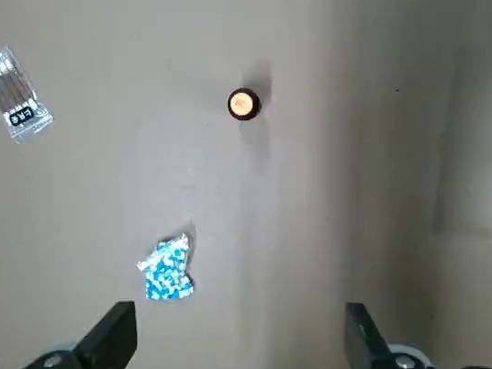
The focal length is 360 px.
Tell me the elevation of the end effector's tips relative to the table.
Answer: 0.439m
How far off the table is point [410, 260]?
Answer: 0.000m
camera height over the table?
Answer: 0.580m
